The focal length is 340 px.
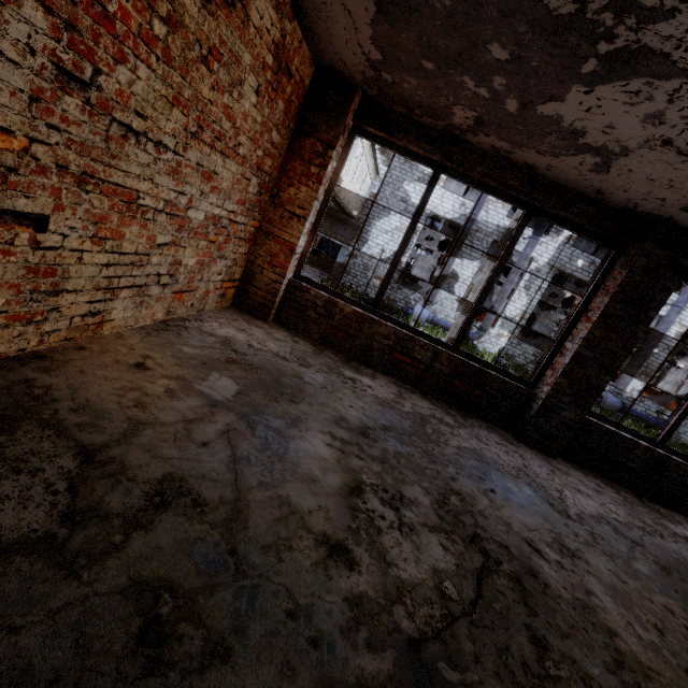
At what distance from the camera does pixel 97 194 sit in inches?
86.3

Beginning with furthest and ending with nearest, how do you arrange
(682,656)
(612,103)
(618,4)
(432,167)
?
(432,167) > (612,103) > (682,656) > (618,4)

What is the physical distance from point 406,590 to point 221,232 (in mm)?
3685

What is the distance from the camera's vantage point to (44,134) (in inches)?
69.4

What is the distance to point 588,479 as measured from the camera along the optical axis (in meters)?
4.62

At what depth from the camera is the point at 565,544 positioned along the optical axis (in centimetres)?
286

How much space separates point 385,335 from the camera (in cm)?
498

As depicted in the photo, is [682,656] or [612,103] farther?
[612,103]

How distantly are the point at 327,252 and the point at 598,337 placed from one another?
38.1 metres

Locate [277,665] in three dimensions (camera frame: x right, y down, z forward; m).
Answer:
(-0.24, 1.17, 1.25)

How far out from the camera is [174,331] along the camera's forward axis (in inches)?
135

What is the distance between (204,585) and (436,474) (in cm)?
214

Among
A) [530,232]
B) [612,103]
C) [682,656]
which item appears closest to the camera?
[682,656]

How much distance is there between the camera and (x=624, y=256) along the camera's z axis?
4391 mm

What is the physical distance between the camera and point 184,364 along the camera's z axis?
291cm

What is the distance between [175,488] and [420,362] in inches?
150

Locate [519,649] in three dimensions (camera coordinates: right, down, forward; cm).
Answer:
(89, 155, 174)

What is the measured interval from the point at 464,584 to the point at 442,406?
298 cm

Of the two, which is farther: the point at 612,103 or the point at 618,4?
the point at 612,103

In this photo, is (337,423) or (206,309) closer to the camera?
(337,423)

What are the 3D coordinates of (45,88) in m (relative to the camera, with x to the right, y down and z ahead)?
(-1.45, -1.25, 1.68)

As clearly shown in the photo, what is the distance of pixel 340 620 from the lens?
4.90 feet

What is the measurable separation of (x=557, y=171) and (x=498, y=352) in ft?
65.3
